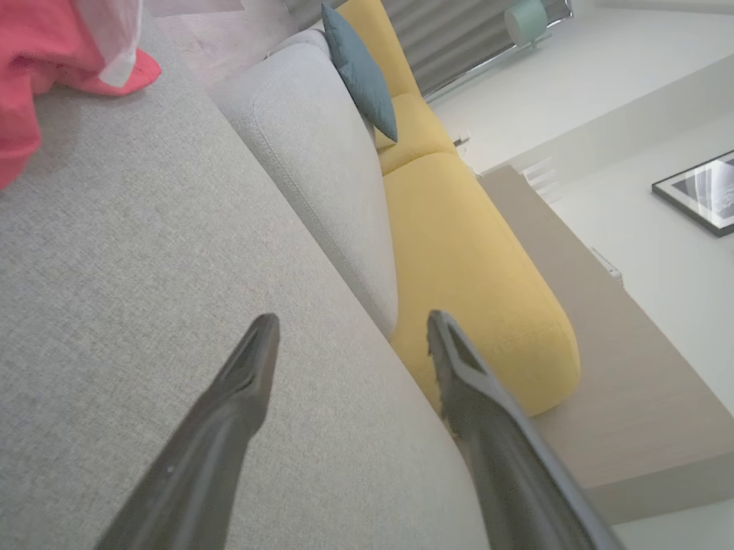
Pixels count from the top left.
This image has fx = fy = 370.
Q1. What's the distance from my viewpoint to the spot at pixel (640, 151)? Roughly is fine. Answer in a sentence.
A1. The camera's distance to the spot at pixel (640, 151) comes out to 1.9 m.

Q2. Need depth of the spot at pixel (629, 189) from the camera. Roughly is fine. Use a full sentence.
A2. Measured from the camera, the spot at pixel (629, 189) is 1.7 m away.

Q3. Estimate the distance between the camera and the spot at pixel (254, 27). Roughly is fine. Use a full sentence.
A3. The camera is separated from the spot at pixel (254, 27) by 2.0 m.

Q4. Which has the lower depth value, the spot at pixel (609, 338) or the spot at pixel (707, 50)? Use a full sentence.
A4. Of the spot at pixel (609, 338) and the spot at pixel (707, 50), the lower depth value goes to the spot at pixel (609, 338).

Q5. Looking at this photo, is the spot at pixel (368, 64) or the spot at pixel (61, 228) farther from where the picture was taken? Use a full sentence.
A5. Of the spot at pixel (368, 64) and the spot at pixel (61, 228), the camera is farther from the spot at pixel (368, 64).

